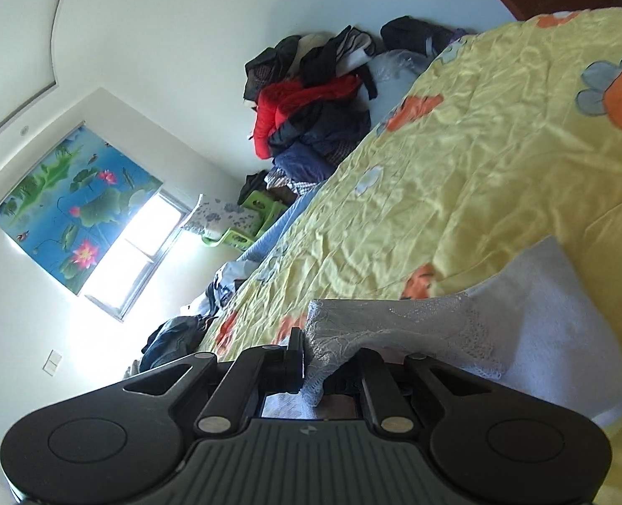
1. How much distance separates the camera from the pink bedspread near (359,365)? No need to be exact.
I don't see a pink bedspread.
